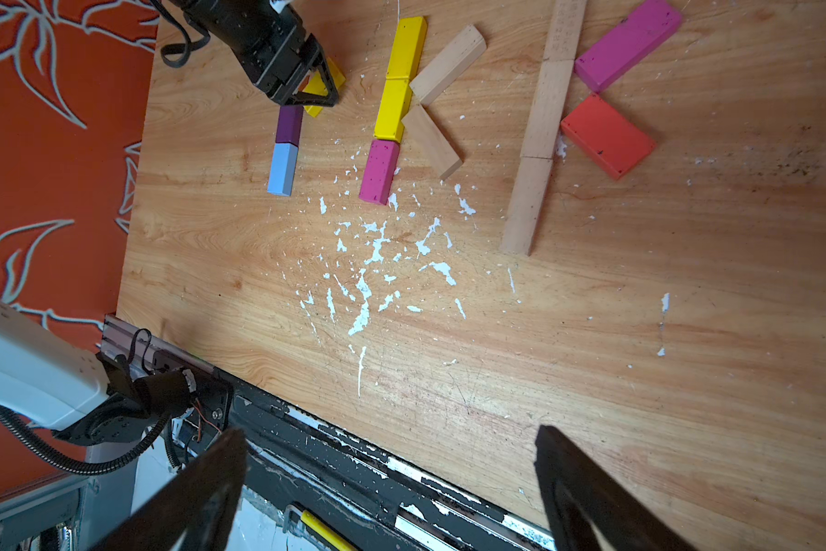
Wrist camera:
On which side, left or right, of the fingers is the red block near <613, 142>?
The answer is right.
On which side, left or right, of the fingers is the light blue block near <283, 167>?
The answer is left.
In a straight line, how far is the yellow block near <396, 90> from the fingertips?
Looks like 32.3 centimetres.
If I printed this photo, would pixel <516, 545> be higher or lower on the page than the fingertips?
Pixel <516, 545> is lower in the photo.
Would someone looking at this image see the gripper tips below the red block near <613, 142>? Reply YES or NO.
YES.
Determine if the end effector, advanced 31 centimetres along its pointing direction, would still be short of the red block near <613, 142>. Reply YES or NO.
NO
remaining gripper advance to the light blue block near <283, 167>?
Around 34.6 centimetres forward.
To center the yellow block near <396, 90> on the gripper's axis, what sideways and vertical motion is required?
Move 0.1 centimetres right and 10.0 centimetres up.
